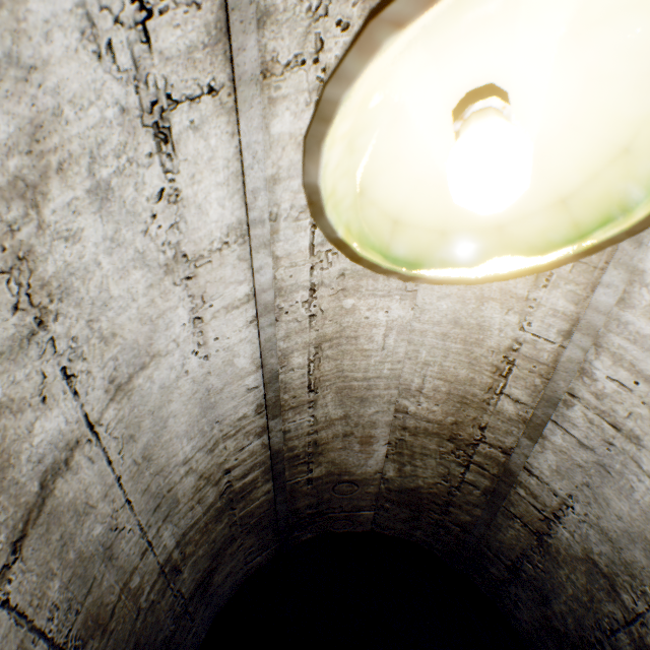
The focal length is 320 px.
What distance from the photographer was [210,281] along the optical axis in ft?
2.57

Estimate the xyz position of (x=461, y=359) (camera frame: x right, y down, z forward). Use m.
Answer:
(0.43, 0.11, 1.01)

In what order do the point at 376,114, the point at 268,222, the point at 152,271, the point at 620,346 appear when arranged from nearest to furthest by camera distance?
the point at 376,114, the point at 152,271, the point at 268,222, the point at 620,346

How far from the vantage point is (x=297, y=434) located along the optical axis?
119 cm

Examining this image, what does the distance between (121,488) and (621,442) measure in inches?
53.3

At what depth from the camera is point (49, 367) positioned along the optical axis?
2.02 feet

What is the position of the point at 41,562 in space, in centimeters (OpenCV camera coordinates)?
(-61, 51, 69)

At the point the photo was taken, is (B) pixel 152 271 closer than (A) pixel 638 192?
No

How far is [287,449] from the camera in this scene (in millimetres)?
1222

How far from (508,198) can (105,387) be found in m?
0.84

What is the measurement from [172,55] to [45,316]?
51cm

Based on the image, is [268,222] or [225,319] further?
[225,319]

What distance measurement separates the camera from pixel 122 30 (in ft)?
1.70

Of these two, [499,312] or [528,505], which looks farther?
[528,505]

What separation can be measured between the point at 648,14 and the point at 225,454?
125 cm

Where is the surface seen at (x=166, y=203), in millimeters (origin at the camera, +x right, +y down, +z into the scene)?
(-323, -247, 661)

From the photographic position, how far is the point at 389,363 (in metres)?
1.06

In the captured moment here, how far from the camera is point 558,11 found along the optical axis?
0.34m

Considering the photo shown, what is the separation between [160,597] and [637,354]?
63.9 inches

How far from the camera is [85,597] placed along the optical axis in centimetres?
83

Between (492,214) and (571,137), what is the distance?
0.48ft

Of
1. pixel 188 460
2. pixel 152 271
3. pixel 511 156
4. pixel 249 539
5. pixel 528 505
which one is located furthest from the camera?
pixel 249 539

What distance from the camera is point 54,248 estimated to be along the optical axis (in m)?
0.57
